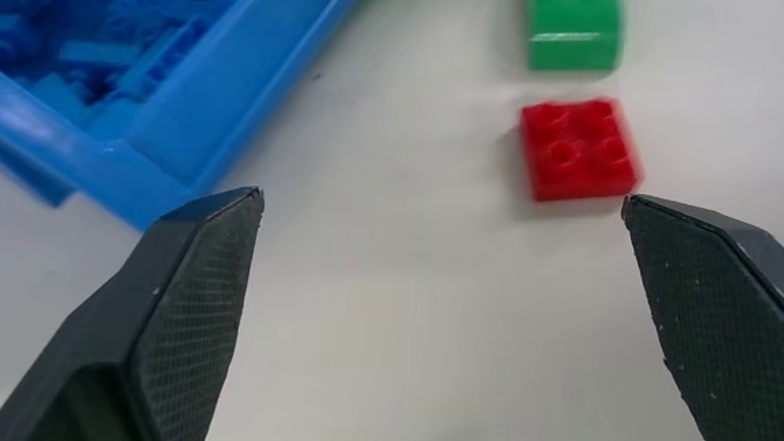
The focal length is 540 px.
> Does a 2 inches opening suffice to grasp the red block across its width?
Yes
